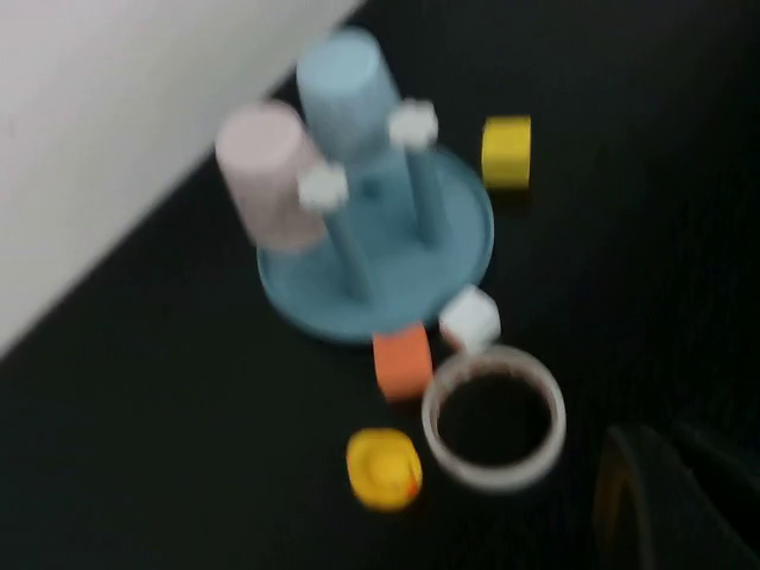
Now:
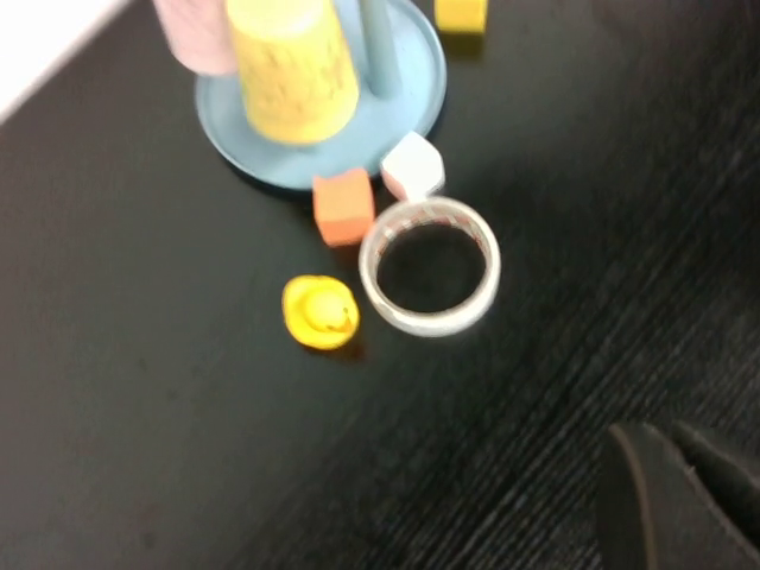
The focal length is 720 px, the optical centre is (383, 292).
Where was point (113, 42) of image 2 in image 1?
[181, 209]
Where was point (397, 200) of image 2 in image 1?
[454, 351]
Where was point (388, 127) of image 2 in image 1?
[442, 278]
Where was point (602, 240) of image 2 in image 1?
[667, 386]
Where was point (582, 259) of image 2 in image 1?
[649, 407]
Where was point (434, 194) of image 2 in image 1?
[491, 344]
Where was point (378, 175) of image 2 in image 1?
[434, 326]
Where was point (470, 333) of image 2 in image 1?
[540, 486]
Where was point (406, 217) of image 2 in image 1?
[465, 370]
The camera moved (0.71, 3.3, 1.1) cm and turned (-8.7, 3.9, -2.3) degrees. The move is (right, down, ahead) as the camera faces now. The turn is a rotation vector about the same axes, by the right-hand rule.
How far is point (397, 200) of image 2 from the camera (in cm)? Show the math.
Same point in image 1: (454, 351)
Lens distortion: small
Without the rotation = (454, 351) rotated by (8.7, -3.9, 2.3) degrees = (404, 243)
Shift in y = 243 − 200 = 43 px
Pixels from centre = 243 − 292 = -49 px
Depth = (focal length × move down − pixels from centre × move ahead) / shift = (720 × 3.3 − (-49) × 1.1) / 43 = (2376 − (-53.9)) / 43 = 2429.9 / 43 = 56.5 cm
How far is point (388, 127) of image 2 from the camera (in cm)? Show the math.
Same point in image 1: (442, 278)
Lens distortion: small
Without the rotation = (442, 278) rotated by (8.7, -3.9, 2.3) degrees = (396, 169)
Shift in y = 169 − 127 = 42 px
Pixels from centre = 169 − 292 = -123 px
Depth = (focal length × move down − pixels from centre × move ahead) / shift = (720 × 3.3 − (-123) × 1.1) / 42 = (2376 − (-135.3)) / 42 = 2511.3 / 42 = 59.8 cm
